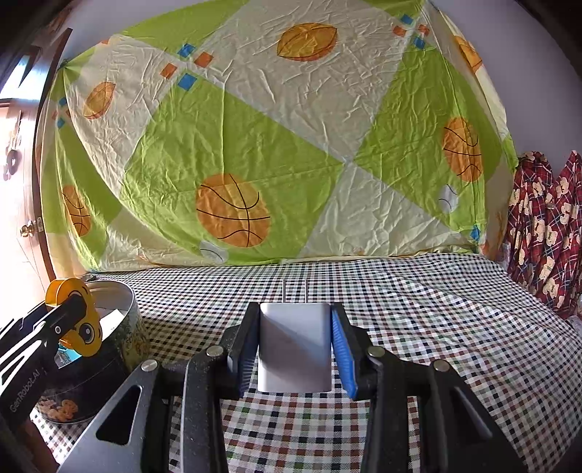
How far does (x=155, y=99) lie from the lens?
34.7 centimetres

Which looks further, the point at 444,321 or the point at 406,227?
the point at 406,227

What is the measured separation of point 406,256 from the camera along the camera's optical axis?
1.520ft

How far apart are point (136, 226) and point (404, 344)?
60.1cm

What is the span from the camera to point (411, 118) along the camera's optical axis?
37.1 cm

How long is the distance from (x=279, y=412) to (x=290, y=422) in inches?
0.60

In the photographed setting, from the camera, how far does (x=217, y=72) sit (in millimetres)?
340

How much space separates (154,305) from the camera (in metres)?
0.344

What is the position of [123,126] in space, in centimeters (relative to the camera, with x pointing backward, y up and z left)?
(-35.8, 30.1, 41.2)

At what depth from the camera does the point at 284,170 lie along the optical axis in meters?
0.413

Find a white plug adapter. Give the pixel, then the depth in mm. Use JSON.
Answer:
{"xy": [295, 349], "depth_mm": 101}

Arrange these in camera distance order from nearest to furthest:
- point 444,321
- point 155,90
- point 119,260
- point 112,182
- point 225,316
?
point 444,321 → point 225,316 → point 155,90 → point 112,182 → point 119,260

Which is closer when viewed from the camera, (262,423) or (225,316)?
(262,423)

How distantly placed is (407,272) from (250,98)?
462 mm

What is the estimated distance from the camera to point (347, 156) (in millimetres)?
404

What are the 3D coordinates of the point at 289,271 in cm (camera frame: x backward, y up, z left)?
(-45.9, -4.3, 0.8)

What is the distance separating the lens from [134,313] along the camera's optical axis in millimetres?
213

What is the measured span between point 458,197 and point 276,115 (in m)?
0.445
